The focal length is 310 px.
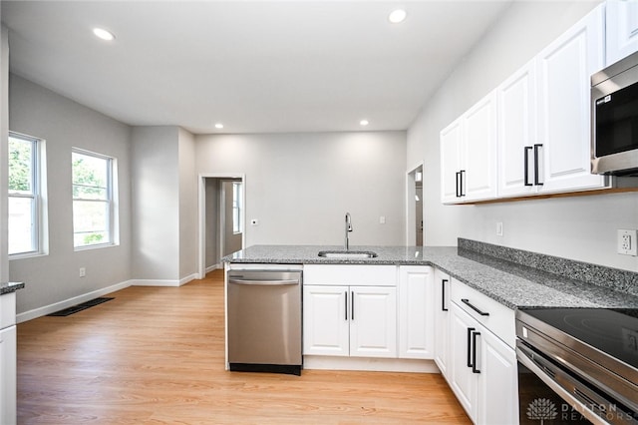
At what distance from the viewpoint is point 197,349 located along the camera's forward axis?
9.54ft

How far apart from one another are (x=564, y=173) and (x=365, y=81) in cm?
271

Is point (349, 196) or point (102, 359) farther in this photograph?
point (349, 196)

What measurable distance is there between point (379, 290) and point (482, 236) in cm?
106

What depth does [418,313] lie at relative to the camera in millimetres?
2320

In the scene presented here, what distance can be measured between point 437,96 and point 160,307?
15.1ft

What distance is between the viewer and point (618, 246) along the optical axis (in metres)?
1.37

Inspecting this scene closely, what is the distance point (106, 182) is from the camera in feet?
16.8

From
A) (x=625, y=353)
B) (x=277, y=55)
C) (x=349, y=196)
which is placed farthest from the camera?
(x=349, y=196)

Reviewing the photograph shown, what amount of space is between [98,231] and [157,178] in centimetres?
126

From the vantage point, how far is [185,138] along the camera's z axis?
573 cm

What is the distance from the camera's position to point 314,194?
19.3 feet

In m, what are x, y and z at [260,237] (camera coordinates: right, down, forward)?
(-1.13, 0.49, 5.94)

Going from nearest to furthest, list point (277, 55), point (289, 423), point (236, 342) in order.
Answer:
point (289, 423), point (236, 342), point (277, 55)

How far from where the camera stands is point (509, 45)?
88.6 inches

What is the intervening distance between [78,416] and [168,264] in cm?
371

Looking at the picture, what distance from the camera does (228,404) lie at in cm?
206

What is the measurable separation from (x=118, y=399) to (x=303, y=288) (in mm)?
1476

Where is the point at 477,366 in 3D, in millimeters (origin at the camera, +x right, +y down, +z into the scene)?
(807, 786, 1567)

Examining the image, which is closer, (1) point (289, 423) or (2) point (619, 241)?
(2) point (619, 241)

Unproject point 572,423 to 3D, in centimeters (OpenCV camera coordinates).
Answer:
(73, 61, 88)

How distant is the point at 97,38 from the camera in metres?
2.73
